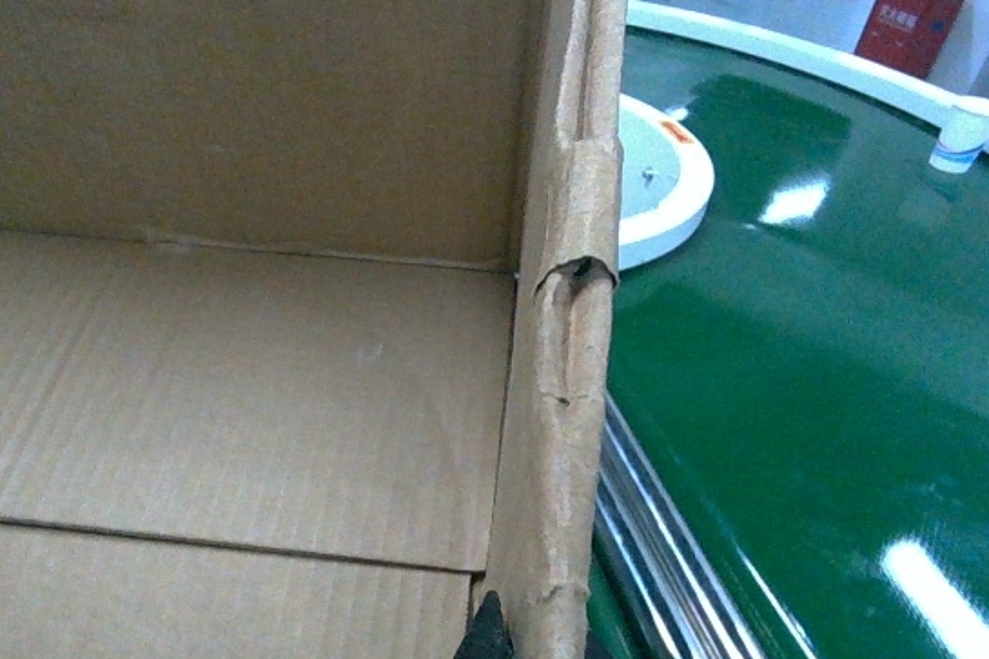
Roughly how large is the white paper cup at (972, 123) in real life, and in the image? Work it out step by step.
Real span ≈ 11.2 cm
Edges: (949, 170), (985, 99)
Span in the image = sqrt((985 - 949)^2 + (170 - 99)^2) = 80 px
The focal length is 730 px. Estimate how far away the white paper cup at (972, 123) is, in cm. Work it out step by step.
Distance = focal length * real span / span in the image = 730 * 11.2 / 80 = 102.2 cm
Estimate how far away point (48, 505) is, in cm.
27.1
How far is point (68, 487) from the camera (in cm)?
27.5
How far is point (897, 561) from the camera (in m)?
0.52
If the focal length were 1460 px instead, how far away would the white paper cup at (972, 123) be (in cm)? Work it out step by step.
Distance = focal length * real span / span in the image = 1460 * 11.2 / 80 = 204.4 cm
